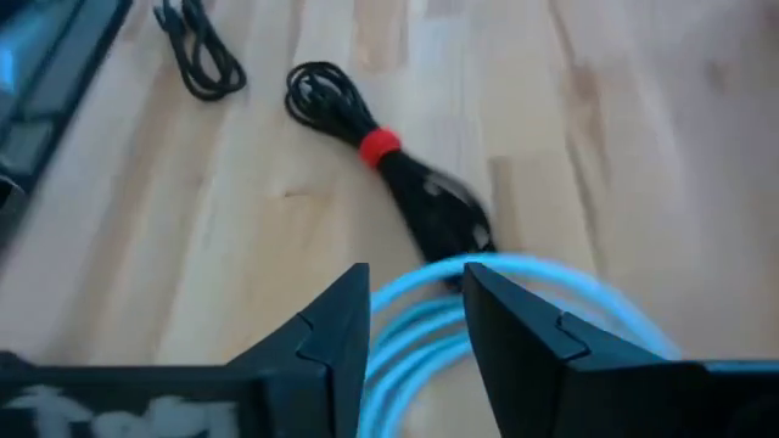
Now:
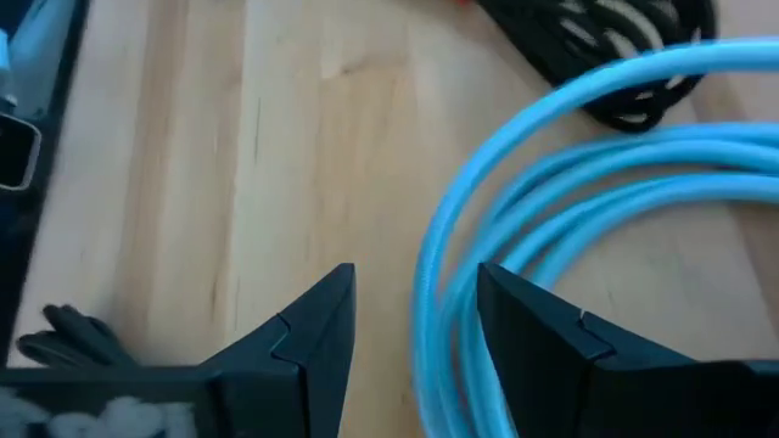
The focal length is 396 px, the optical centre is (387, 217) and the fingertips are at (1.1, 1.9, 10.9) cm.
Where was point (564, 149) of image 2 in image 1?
[422, 301]
